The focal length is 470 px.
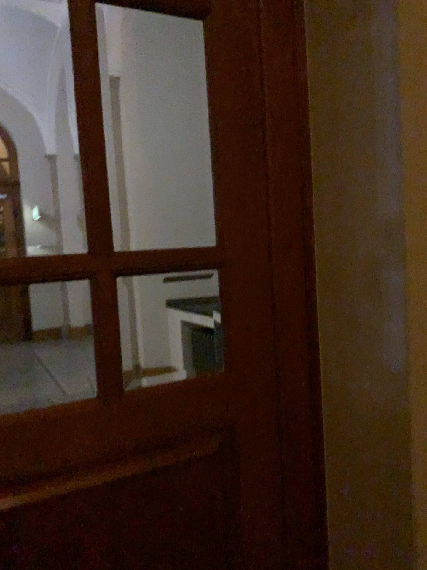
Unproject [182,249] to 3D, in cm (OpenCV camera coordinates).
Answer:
(-8, -8, 129)

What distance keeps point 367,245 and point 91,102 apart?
806 millimetres

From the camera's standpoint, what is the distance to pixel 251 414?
1.42 m

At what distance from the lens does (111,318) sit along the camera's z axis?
1244mm

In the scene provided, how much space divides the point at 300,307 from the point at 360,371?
10.4 inches

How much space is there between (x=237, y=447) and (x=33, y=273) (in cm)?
77

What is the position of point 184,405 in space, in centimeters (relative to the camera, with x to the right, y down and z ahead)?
(-8, 35, 132)

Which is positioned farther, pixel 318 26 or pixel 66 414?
pixel 318 26

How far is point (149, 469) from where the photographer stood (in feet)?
4.24

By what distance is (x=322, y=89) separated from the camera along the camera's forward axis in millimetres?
1371

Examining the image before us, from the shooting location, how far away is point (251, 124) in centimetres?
140

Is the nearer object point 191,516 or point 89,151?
point 89,151

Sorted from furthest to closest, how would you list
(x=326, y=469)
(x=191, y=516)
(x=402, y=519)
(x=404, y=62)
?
(x=326, y=469)
(x=191, y=516)
(x=402, y=519)
(x=404, y=62)

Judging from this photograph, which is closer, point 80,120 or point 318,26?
point 80,120

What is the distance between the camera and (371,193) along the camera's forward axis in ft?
4.07

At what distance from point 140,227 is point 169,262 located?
380 centimetres

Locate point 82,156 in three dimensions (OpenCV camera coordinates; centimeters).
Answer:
(-32, -30, 117)

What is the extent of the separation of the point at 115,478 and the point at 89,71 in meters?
1.06

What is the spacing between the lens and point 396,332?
3.99ft

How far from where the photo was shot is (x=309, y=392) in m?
1.49

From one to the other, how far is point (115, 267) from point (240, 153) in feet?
1.66

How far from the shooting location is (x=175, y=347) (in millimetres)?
4867

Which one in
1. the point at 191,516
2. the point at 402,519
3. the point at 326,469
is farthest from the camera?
the point at 326,469
